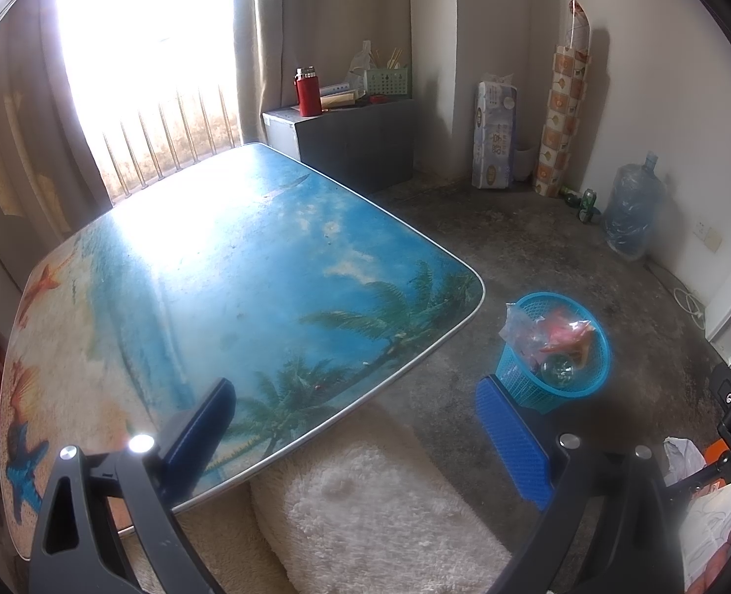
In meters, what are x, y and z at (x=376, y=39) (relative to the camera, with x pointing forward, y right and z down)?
(0.987, 0.061, -1.152)

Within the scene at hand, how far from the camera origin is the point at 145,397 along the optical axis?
0.187 meters

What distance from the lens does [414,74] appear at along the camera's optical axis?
1.151 metres

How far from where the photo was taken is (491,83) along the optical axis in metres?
0.979

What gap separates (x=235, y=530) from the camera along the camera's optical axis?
15.1cm

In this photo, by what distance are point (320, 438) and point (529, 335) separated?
0.465 m

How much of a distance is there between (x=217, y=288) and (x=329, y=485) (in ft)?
0.665

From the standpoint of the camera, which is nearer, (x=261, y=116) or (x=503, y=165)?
(x=261, y=116)

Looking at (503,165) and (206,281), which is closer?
(206,281)

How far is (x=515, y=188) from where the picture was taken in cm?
135.3

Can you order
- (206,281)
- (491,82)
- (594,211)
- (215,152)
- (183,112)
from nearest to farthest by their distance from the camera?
(206,281) → (491,82) → (594,211) → (183,112) → (215,152)

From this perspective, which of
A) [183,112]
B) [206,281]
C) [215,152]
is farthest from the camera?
[215,152]

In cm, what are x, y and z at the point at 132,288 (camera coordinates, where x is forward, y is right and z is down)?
(27.2, -26.7, -1.0)

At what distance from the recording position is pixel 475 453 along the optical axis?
577 mm

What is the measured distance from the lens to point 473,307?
24.3cm

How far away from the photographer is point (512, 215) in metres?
1.184

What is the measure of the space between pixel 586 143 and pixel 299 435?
1732 millimetres

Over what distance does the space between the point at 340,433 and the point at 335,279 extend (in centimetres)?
13.5

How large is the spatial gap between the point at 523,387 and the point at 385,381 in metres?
0.442

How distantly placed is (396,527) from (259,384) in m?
0.136

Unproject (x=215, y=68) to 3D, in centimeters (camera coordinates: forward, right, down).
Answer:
(142.4, -100.5, -156.0)

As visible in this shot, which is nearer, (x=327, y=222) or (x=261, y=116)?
(x=327, y=222)

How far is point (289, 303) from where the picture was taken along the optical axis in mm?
251
